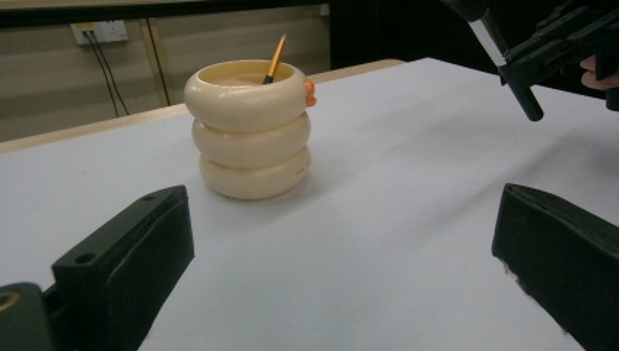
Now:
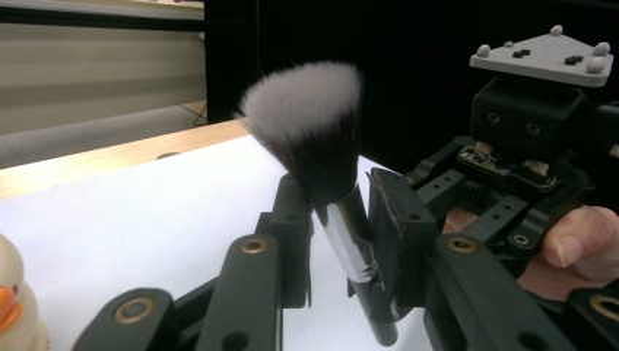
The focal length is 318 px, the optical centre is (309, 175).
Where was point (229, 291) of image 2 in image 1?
on the gripper
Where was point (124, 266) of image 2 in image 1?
[330, 131]
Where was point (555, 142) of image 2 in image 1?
out of view
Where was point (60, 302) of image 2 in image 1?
hidden
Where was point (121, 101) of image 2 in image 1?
hidden
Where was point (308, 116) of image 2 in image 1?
out of view
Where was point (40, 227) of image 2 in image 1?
hidden
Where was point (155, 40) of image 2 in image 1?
[285, 20]
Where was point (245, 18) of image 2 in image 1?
out of view
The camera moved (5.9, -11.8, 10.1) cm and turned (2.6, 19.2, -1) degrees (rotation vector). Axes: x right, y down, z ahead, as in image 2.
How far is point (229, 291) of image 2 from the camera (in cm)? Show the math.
Match in image 1: it moves with the camera, so can't triangulate
Depth by eye ≈ 5.4 cm
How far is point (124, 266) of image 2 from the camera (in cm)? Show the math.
Match in image 1: (330, 131)
Lens distortion: small
With the camera's turn undone = (330, 131) rotated by (-2.6, -19.2, 1) degrees = (222, 144)
Parallax in y = 144 − 266 = -122 px
Pixels from centre = 144 − 175 = -31 px
Depth = (focal length × move down − pixels from centre × move ahead) / parallax = (318 × (-11.8) − (-31) × 10.1) / (-122) = (-3752.4 − (-313.1)) / (-122) = -3439.3 / (-122) = 28.2 cm
